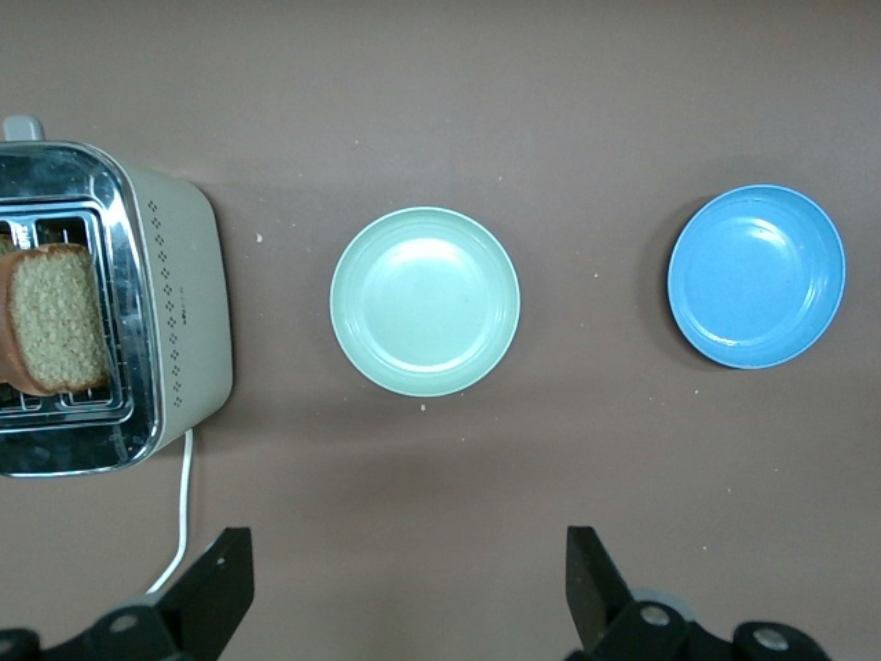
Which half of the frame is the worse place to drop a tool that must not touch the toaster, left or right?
left
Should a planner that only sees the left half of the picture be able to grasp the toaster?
yes
